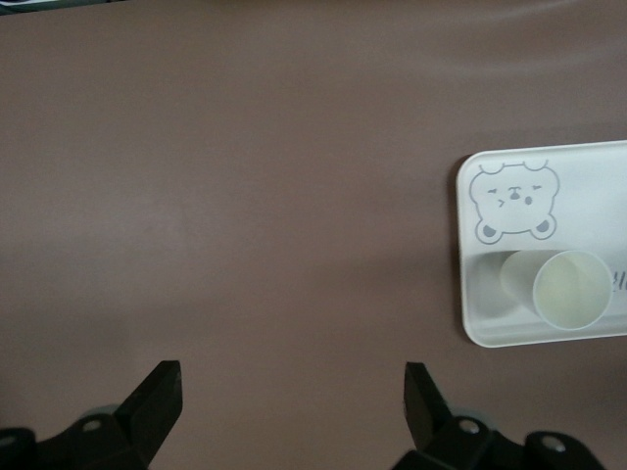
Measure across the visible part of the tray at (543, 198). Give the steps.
True size ≈ 22.1 cm
Opposite edges: (540, 148), (549, 341)
Apparent size = √((549 - 540)² + (341 - 148)²) = 193 px
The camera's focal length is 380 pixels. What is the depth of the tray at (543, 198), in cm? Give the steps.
Distance from the camera = focal length × true size / apparent size = 380 × 22.1 / 193 = 43.5 cm
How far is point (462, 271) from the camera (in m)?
0.43
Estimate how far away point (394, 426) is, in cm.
44.9
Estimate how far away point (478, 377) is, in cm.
44.6
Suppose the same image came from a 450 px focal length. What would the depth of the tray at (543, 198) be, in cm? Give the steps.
Distance from the camera = focal length × true size / apparent size = 450 × 22.1 / 193 = 51.5 cm
